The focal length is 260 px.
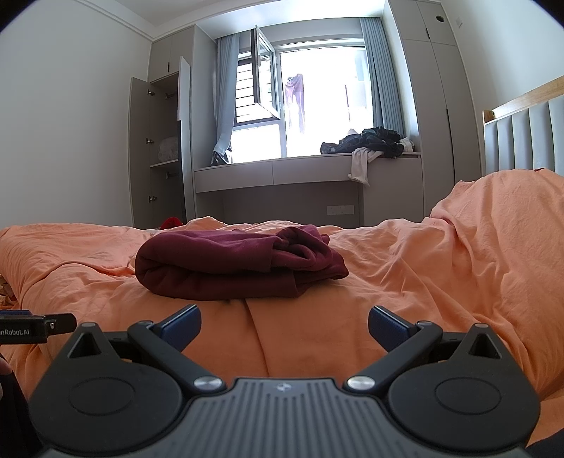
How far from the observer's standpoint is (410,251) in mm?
370

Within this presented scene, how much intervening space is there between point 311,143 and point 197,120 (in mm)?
1187

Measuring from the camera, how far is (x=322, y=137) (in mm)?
2552

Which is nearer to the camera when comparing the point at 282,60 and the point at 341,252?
the point at 341,252

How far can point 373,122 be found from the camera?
2169 millimetres

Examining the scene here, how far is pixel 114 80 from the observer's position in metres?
1.577

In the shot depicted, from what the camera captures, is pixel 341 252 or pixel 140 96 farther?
pixel 140 96

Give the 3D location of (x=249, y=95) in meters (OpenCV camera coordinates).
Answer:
(-0.397, -1.612, 2.465)

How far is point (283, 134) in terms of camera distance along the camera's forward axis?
2.516m

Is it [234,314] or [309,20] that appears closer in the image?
[234,314]

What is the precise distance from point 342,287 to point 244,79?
2864mm

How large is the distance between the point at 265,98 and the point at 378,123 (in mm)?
1071

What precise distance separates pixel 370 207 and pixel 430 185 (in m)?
0.513

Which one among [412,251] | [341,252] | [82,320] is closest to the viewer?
[82,320]

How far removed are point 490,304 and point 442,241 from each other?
0.165 m

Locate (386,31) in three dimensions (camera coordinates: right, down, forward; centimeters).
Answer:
(97.8, -210.5, 177.6)

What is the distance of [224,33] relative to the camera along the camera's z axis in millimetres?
2077

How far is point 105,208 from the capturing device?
1733mm

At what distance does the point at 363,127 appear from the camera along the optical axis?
7.861 feet

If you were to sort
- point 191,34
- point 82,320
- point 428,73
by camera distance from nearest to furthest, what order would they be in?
point 82,320 < point 428,73 < point 191,34

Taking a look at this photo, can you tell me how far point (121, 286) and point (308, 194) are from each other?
2.237m

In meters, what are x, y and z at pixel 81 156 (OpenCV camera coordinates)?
(-1.543, -0.668, 1.434)

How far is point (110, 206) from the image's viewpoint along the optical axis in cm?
178.0
